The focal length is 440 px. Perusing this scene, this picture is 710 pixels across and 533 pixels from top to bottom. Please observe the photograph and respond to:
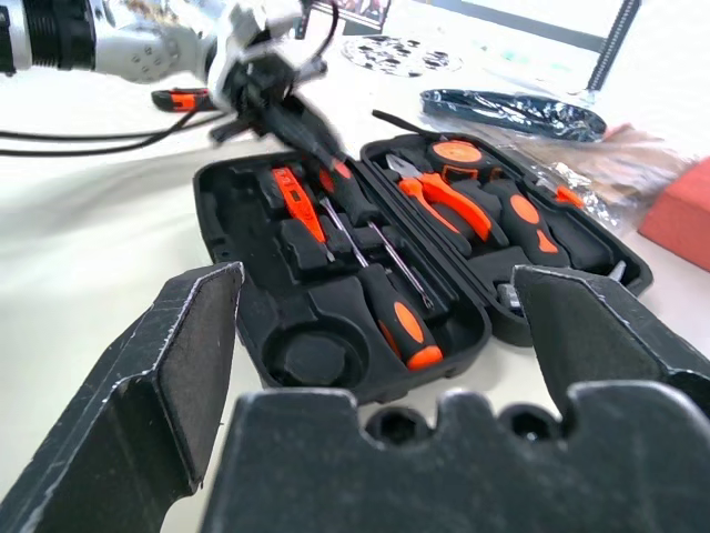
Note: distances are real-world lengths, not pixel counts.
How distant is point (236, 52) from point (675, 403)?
1.126 ft

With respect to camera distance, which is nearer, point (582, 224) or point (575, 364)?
point (575, 364)

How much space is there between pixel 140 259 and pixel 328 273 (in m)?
0.139

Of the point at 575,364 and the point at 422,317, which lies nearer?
the point at 575,364

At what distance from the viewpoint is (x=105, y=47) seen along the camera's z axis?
0.312 meters

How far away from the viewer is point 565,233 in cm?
35.4

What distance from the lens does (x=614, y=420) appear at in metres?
0.048

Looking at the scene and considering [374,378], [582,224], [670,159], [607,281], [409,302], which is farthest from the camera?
[670,159]

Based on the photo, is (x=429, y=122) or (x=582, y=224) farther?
(x=429, y=122)

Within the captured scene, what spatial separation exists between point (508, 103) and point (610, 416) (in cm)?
52.1

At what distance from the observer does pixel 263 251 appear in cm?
32.0

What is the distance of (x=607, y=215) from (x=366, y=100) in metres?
0.341

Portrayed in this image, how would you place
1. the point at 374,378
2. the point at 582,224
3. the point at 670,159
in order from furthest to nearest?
1. the point at 670,159
2. the point at 582,224
3. the point at 374,378

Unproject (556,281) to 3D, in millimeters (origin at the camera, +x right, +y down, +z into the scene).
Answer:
(39, 3, 82)

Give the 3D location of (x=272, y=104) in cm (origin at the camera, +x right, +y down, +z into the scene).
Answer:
(-6.1, -12.8, 34.7)

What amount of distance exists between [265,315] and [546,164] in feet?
1.182

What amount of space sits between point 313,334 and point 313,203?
0.135 m

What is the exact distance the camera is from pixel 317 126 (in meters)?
0.365

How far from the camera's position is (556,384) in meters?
0.083

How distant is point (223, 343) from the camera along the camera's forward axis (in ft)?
0.282

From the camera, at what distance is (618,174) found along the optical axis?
0.466 meters

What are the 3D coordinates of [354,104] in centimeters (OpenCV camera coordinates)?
(0.7, -21.7, 58.7)

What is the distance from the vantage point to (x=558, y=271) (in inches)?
3.33
